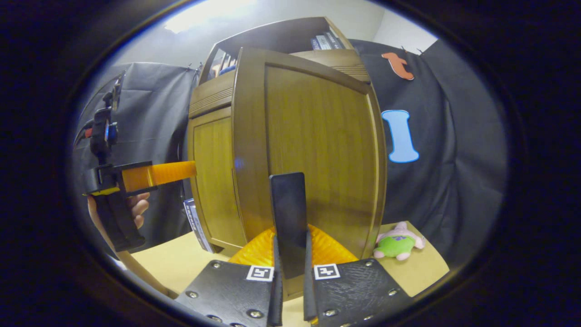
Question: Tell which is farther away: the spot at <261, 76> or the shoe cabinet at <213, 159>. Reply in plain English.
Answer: Comparing how far the spot at <261, 76> and the shoe cabinet at <213, 159> are from the camera, the farther is the shoe cabinet at <213, 159>.

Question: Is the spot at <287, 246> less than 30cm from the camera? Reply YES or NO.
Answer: YES

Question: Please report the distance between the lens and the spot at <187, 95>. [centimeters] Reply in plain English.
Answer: The z-distance from the camera to the spot at <187, 95> is 64.1cm.

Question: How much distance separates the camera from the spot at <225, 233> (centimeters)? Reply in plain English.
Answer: The camera sees the spot at <225, 233> at a depth of 40.9cm.

